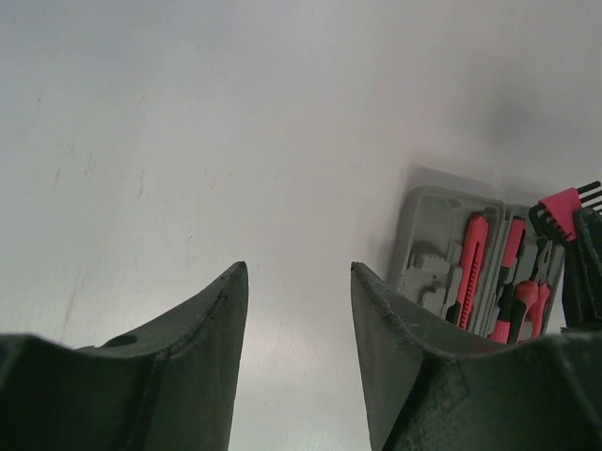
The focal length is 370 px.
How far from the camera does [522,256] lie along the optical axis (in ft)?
1.346

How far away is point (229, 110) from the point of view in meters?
0.266

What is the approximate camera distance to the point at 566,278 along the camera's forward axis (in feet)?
0.889

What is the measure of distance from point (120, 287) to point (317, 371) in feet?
0.627

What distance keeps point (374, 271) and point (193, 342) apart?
28.9cm

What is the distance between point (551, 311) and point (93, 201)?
0.506 m

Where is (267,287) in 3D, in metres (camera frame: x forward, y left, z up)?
(0.305, 0.030, -0.051)

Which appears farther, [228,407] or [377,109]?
[377,109]

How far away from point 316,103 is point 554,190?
33.8cm

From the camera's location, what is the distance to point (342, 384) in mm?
360

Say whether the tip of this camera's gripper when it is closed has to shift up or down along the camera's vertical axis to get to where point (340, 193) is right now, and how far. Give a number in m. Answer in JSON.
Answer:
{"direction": "up", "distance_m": 0.047}

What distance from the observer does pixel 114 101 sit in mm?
234

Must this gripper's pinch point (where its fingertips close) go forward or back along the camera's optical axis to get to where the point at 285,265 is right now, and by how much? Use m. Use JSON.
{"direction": "forward", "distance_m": 0.159}

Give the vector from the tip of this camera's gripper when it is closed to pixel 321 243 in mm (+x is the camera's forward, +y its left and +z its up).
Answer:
(169, -17, 3)

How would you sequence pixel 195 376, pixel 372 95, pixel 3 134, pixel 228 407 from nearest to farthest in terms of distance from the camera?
pixel 195 376 < pixel 228 407 < pixel 3 134 < pixel 372 95

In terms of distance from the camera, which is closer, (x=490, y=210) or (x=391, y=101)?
(x=391, y=101)

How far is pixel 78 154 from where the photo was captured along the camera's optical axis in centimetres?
23.1

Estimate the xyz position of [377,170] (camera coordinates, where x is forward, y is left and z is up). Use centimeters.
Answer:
(33.0, -6.6, 5.0)

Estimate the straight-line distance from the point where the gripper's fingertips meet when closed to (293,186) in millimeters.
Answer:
157

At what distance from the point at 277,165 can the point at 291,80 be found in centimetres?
6.6

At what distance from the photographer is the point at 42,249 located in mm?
233

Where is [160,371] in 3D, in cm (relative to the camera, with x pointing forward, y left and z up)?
(5.9, 2.3, -2.3)

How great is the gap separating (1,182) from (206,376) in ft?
0.709

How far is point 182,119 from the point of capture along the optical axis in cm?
25.4

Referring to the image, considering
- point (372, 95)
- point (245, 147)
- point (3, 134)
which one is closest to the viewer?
point (3, 134)

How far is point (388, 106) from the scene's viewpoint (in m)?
0.322

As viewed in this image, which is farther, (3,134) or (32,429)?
(3,134)
